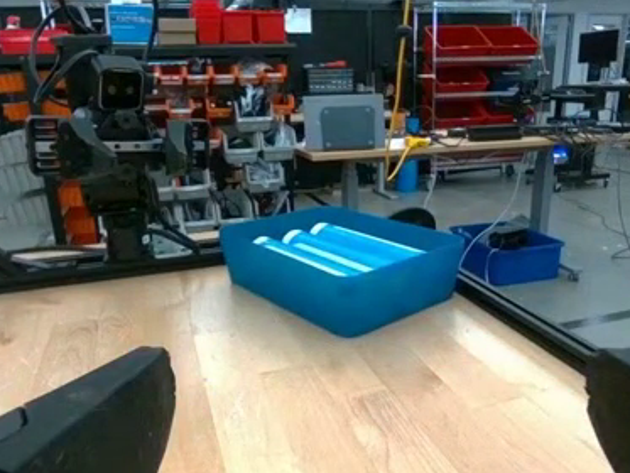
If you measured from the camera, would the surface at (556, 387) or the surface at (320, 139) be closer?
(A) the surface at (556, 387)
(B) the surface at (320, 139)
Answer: (A)
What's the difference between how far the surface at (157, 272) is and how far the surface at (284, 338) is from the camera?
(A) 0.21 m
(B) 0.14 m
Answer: (A)
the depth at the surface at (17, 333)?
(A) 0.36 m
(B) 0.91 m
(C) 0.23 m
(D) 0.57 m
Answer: (D)
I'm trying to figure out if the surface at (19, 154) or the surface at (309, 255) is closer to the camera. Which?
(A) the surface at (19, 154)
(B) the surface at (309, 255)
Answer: (B)
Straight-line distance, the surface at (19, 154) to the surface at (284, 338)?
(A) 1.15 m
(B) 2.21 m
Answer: (B)
